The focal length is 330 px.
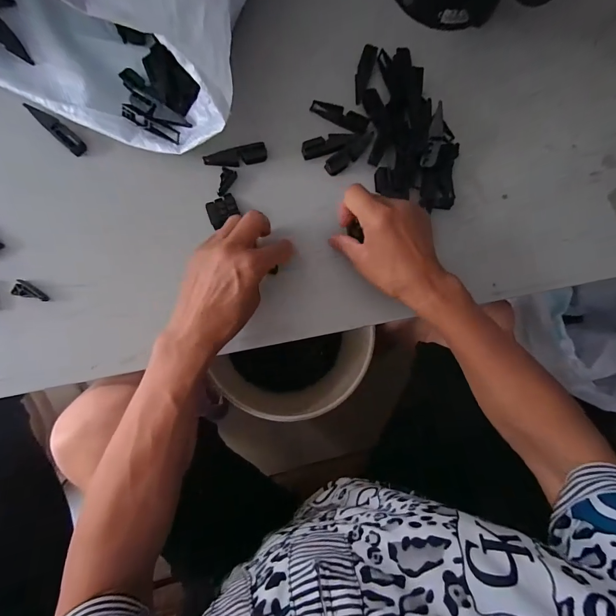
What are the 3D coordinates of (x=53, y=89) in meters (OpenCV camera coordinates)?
(-0.251, -0.215, 0.325)

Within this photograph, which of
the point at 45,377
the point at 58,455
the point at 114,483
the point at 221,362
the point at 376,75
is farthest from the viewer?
the point at 221,362

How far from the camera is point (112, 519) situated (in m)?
0.249

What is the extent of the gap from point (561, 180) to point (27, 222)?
60.8cm

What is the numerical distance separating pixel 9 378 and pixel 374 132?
0.454 meters

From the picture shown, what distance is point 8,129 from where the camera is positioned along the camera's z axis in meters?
0.327

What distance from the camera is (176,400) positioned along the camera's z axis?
0.868 ft

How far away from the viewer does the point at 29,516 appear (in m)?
0.491

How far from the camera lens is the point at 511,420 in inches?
12.06

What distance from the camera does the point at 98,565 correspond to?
24.7 cm

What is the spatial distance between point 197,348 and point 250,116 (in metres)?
0.264

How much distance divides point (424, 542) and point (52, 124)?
0.489 m

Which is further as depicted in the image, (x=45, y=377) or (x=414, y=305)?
(x=45, y=377)

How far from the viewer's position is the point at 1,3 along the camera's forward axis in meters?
0.340

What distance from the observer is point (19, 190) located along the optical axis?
1.069 feet

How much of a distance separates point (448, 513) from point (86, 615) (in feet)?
0.862

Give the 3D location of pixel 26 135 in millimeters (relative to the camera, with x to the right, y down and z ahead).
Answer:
(-281, -172, 329)

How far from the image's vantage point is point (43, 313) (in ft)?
1.053

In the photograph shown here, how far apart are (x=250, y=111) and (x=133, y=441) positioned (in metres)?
0.349

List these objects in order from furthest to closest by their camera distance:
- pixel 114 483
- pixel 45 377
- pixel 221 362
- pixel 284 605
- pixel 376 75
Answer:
1. pixel 221 362
2. pixel 376 75
3. pixel 45 377
4. pixel 114 483
5. pixel 284 605

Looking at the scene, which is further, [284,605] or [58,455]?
[58,455]

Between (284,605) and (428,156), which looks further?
(428,156)

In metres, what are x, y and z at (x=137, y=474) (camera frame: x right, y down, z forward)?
(-0.133, 0.129, 0.256)
